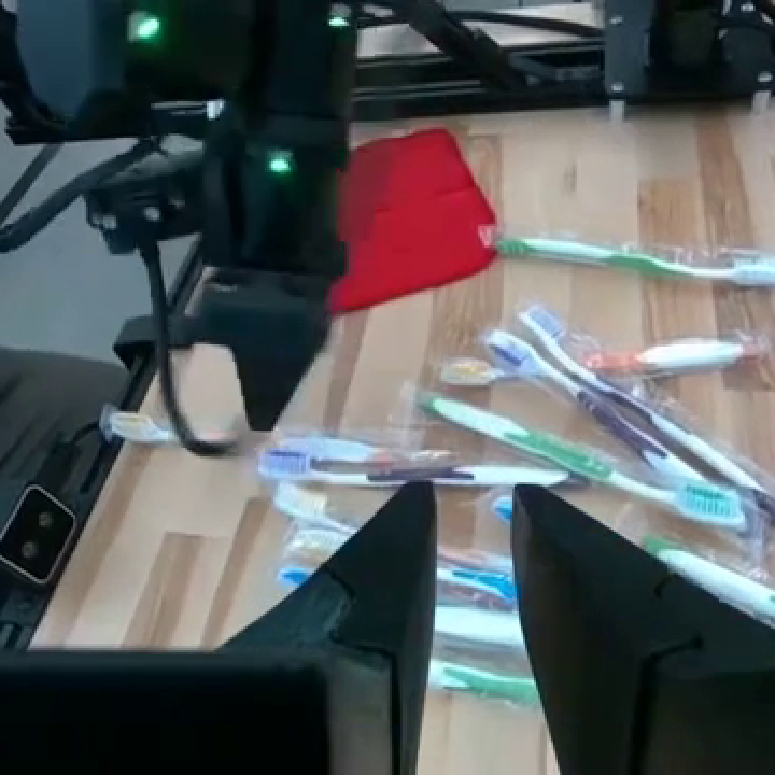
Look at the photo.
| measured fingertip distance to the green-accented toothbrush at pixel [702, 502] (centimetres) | 26 |
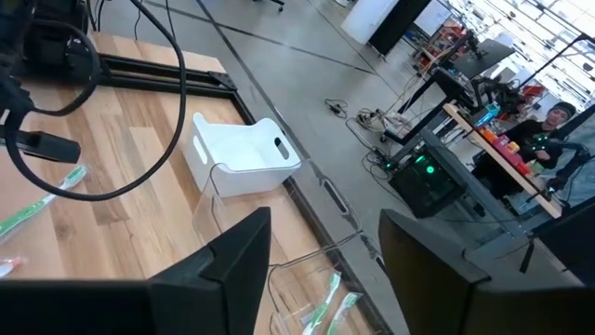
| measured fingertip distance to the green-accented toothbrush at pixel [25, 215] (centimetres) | 41 |
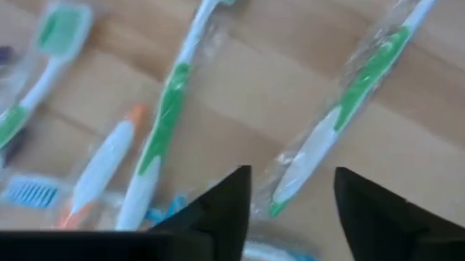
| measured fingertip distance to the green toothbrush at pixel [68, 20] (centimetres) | 15 |
